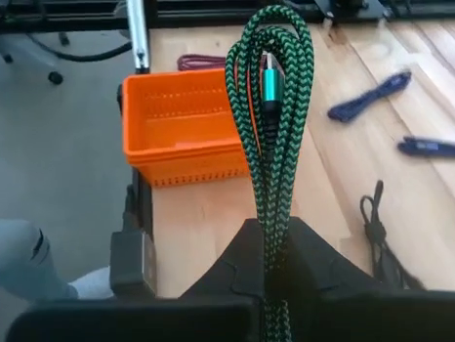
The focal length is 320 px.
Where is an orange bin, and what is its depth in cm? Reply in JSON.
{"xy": [184, 149], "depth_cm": 27.9}
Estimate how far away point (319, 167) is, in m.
0.370
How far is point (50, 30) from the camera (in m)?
0.506
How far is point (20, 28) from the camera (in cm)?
49.8
